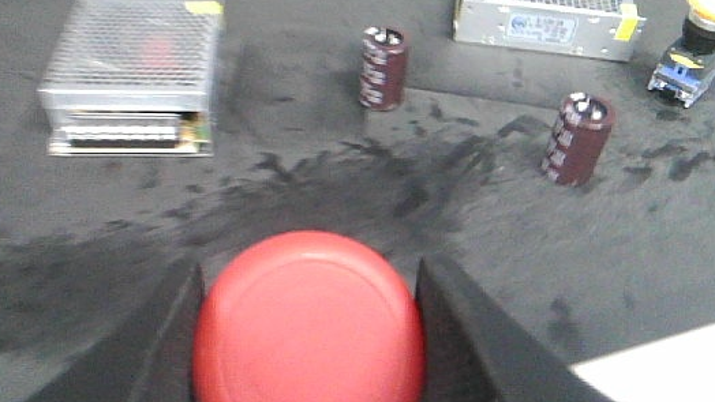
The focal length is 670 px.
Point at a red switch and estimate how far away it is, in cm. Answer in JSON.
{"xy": [309, 369], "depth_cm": 8.9}
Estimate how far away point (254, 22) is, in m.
0.545
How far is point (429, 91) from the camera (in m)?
0.479
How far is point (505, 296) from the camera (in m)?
0.353
